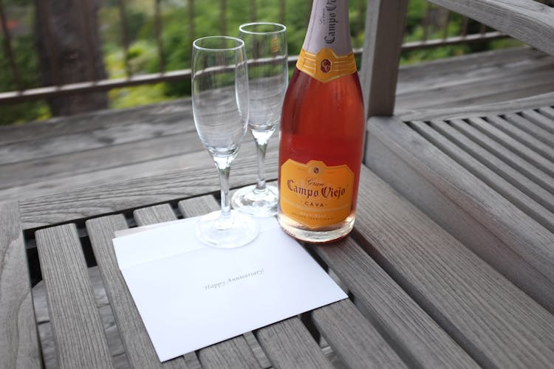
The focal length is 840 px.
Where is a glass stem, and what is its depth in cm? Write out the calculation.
Position in the image: (224, 185)
Opposite edges: (223, 159), (225, 218)
Size in the image = sqrt((225 - 223)**2 + (218 - 159)**2) = 59 px
Actual size ~ 6.3 cm
Distance = focal length * actual size / size in the image = 840 * 6.3 / 59 = 89.7 cm
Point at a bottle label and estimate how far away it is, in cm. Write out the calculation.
Position in the image: (315, 192)
Opposite edges: (280, 185), (351, 200)
Size in the image = sqrt((351 - 280)**2 + (200 - 185)**2) = 73 px
Actual size ~ 7.6 cm
Distance = focal length * actual size / size in the image = 840 * 7.6 / 73 = 87.5 cm
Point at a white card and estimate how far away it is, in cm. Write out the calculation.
Position in the image: (218, 284)
Opposite edges: (127, 284), (335, 284)
Size in the image = 335 - 127 = 208 px
Actual size ~ 21.0 cm
Distance = focal length * actual size / size in the image = 840 * 21.0 / 208 = 84.8 cm
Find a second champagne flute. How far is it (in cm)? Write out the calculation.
Position in the image: (222, 129)
Opposite edges: (218, 36), (227, 247)
Size in the image = sqrt((227 - 218)**2 + (247 - 36)**2) = 211 px
Actual size ~ 20.5 cm
Distance = focal length * actual size / size in the image = 840 * 20.5 / 211 = 81.6 cm
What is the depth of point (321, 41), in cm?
87.4
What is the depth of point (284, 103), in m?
0.929
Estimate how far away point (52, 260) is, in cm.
87.4
